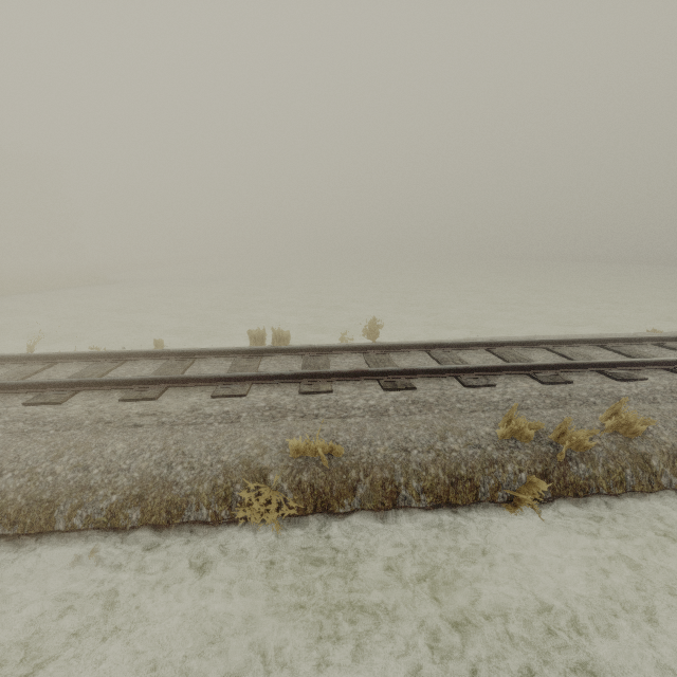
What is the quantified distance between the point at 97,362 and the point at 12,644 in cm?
486

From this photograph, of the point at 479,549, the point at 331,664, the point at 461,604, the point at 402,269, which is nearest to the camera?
the point at 331,664

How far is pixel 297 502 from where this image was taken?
4.04 meters

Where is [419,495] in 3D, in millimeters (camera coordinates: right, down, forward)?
(995, 1932, 4164)

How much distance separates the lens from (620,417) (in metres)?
4.66

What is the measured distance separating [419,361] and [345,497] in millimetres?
3753

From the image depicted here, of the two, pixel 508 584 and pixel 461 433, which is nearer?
pixel 508 584

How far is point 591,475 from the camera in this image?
4379 mm

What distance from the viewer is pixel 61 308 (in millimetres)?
18578

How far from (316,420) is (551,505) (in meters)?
3.24

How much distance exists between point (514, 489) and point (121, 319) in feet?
58.4

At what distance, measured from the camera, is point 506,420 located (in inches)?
185

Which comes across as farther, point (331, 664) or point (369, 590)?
point (369, 590)

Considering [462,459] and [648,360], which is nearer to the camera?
[462,459]

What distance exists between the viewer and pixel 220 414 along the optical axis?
5.09 m

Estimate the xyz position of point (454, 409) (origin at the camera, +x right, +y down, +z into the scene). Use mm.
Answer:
(1814, 1118, 5301)

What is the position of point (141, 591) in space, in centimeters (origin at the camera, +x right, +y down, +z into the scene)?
(-211, 272, 363)

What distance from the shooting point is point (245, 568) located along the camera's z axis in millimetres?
3814

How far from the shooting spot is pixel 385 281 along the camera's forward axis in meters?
31.4

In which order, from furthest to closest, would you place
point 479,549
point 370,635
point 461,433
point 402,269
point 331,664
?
point 402,269 → point 461,433 → point 479,549 → point 370,635 → point 331,664

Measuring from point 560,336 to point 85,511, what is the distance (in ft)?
36.1

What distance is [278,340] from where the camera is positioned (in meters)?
9.17
